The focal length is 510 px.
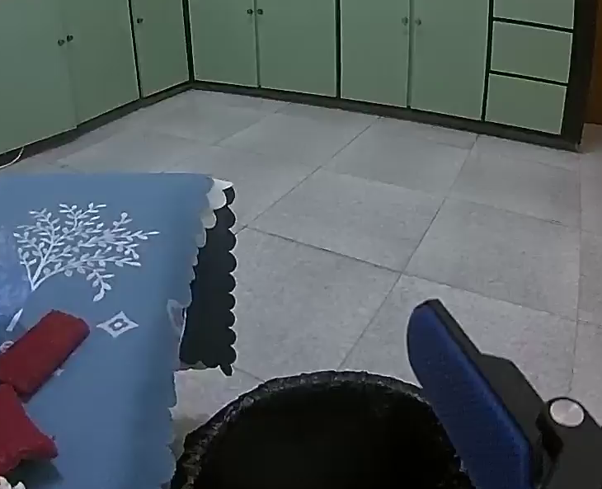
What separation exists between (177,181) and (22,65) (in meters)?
1.65

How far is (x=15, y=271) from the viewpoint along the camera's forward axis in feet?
1.39

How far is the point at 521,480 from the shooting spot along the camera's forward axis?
0.07m

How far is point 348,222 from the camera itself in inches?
59.53

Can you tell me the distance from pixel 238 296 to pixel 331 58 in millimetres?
1504

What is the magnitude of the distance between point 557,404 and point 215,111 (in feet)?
8.00

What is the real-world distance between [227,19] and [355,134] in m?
0.99

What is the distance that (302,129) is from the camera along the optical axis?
2.17 m

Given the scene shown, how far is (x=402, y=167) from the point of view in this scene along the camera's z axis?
1.83m

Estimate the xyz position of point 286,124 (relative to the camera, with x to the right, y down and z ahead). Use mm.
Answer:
(-60, -539, 2237)

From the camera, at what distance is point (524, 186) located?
170.0 centimetres

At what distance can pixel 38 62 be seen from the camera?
5.940 ft

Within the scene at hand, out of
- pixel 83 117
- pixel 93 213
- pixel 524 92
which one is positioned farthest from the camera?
pixel 83 117

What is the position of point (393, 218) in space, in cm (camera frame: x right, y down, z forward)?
(28.5, -7.5, 153.7)

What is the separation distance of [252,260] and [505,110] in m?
1.37

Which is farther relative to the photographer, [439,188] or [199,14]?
[199,14]

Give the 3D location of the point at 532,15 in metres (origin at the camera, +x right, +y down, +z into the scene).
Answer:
(0.992, -0.871, 1.766)

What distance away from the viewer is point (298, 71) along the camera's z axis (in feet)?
7.91

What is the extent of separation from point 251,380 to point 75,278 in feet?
2.04

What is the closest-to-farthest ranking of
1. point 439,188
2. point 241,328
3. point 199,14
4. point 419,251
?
1. point 241,328
2. point 419,251
3. point 439,188
4. point 199,14

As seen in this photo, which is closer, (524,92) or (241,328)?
(241,328)

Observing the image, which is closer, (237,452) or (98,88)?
(237,452)

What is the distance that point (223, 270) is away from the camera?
72.1 cm
